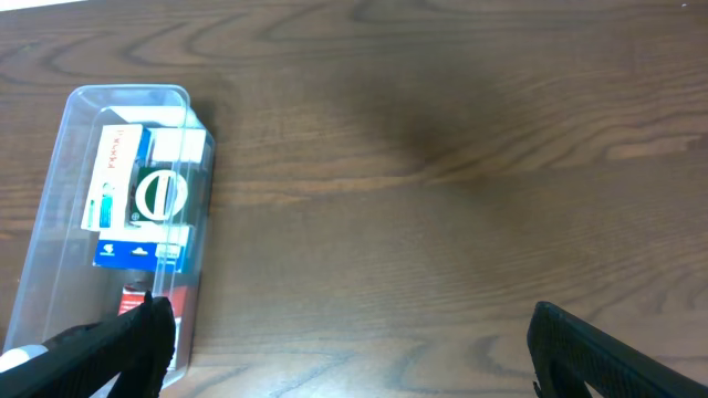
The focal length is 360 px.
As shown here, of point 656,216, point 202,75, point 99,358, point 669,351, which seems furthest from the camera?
point 202,75

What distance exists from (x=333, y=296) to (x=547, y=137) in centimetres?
32.6

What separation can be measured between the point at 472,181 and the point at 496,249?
0.084 m

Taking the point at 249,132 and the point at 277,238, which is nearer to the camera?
the point at 277,238

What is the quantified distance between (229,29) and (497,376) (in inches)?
21.85

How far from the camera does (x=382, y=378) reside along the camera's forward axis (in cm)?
38.3

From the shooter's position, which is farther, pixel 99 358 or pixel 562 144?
pixel 562 144

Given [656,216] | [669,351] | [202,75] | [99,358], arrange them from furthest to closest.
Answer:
[202,75]
[656,216]
[669,351]
[99,358]

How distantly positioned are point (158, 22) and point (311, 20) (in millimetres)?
222

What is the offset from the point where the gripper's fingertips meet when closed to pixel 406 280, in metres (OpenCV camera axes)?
(0.064, 0.059, 0.314)

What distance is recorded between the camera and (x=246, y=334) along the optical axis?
0.401 meters

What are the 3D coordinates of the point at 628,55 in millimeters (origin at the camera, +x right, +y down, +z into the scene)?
(367, -187, 469)

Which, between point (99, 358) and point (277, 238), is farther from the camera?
point (277, 238)

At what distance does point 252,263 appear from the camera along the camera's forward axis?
1.382 ft

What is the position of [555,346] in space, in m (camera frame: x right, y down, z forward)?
(0.048, 0.035, 0.083)

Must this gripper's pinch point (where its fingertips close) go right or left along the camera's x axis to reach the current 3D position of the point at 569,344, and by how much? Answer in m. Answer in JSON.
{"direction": "right", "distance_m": 0.048}

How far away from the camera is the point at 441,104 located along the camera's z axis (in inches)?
18.20

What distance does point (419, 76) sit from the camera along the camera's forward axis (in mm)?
474

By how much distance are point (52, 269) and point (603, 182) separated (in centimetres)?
60.1

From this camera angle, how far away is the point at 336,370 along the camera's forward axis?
0.387m

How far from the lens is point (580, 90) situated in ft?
1.507

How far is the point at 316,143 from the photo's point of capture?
0.456m

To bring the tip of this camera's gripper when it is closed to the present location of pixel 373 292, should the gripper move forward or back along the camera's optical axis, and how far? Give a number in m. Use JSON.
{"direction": "forward", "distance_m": 0.312}

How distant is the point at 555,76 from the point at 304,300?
0.426 meters

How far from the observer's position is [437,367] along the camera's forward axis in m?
0.384

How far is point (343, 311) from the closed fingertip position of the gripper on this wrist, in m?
0.322

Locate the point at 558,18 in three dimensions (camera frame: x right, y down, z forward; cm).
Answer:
(28.5, -24.6, 48.8)
